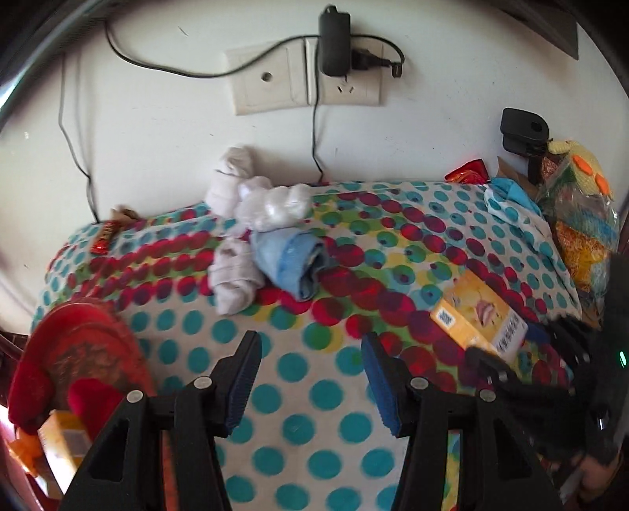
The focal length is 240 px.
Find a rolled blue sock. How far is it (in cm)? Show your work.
Pixel: (291, 263)
Edge pixels: (271, 282), (306, 230)
Span in pixels = sqrt((306 - 271)^2 + (282 - 230)^2) = 63 px
Actual span ≈ 5.3 cm
Depth = focal length * actual span / span in pixels = 240 * 5.3 / 63 = 20.2 cm
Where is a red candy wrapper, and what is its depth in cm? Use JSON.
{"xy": [104, 240], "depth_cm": 27.4}
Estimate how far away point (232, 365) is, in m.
0.085
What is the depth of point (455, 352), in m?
0.176
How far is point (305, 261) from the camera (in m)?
0.185
